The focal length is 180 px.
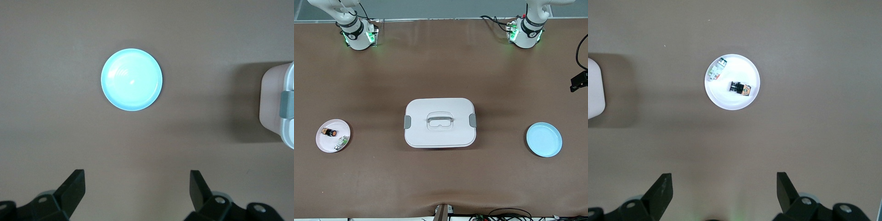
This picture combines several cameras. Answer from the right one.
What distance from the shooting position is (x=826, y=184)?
0.688m

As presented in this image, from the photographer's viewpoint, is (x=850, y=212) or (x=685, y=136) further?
(x=685, y=136)

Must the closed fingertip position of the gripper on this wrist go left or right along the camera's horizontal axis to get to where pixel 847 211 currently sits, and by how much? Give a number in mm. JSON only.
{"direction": "right", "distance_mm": 69}

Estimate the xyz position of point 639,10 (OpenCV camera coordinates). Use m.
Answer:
(-0.308, -0.320, 0.562)

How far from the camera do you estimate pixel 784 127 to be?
25.23 inches

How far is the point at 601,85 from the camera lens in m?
0.594

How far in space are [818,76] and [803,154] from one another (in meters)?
0.288

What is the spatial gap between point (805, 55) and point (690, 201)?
691 mm

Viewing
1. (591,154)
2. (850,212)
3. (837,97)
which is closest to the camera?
(850,212)

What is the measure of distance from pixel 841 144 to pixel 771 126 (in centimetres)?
27.6

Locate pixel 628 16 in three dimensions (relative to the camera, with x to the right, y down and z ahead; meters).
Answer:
(-0.345, -0.303, 0.565)

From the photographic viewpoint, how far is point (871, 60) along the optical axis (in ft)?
1.947

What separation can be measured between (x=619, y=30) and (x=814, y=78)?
2.187ft

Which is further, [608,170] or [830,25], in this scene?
[608,170]

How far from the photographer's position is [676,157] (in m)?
0.664

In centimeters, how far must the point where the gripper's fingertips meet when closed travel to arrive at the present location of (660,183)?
5.7

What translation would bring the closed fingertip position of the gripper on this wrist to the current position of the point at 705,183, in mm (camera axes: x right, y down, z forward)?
(-108, 217, 522)

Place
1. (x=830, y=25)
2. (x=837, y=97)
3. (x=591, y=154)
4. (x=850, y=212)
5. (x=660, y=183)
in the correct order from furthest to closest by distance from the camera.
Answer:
(x=591, y=154) > (x=837, y=97) > (x=830, y=25) > (x=660, y=183) > (x=850, y=212)

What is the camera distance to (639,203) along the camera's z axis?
4.15 inches

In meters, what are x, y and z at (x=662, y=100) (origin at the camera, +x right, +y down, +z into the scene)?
(-0.259, -0.039, 0.621)

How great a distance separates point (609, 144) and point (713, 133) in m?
0.393

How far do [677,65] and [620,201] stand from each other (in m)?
0.585

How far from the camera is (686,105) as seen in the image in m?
0.625

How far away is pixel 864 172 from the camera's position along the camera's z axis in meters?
0.678

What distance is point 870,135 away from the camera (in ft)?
2.125

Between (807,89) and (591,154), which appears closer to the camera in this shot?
(807,89)

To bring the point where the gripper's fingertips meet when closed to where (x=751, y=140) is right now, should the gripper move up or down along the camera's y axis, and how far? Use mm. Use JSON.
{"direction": "down", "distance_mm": 46}
